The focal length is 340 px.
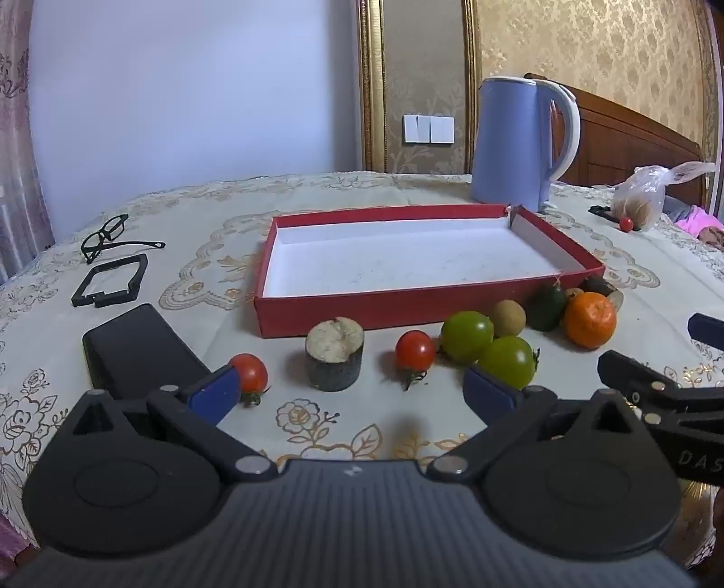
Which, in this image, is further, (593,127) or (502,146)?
(593,127)

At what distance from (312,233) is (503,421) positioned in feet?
1.135

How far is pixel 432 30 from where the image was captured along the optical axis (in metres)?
0.824

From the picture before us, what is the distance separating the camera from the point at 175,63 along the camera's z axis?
2.610 feet

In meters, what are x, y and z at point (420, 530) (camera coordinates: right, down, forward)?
(0.011, 0.039, 0.043)

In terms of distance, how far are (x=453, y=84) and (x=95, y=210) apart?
51.84 inches

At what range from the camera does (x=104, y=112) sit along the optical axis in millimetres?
799

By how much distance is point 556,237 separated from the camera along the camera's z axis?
340mm

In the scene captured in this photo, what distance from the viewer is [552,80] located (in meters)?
0.986

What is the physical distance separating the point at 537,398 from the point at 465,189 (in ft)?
2.055

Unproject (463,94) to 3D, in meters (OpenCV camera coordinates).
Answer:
(0.364, -0.629, 0.938)

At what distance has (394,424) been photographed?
0.175m

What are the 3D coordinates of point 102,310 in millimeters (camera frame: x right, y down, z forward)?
(-260, 26, 281)

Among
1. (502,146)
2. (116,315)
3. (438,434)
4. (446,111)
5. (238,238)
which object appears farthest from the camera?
(446,111)

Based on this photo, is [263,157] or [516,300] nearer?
[516,300]

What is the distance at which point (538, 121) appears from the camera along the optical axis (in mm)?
446

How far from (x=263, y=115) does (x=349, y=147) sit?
30.4cm

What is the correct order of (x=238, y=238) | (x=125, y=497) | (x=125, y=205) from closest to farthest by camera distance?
(x=125, y=497) → (x=238, y=238) → (x=125, y=205)

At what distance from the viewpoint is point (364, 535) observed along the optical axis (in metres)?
0.042

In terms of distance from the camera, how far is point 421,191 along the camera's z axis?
0.612 meters

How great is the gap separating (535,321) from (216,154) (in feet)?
3.417
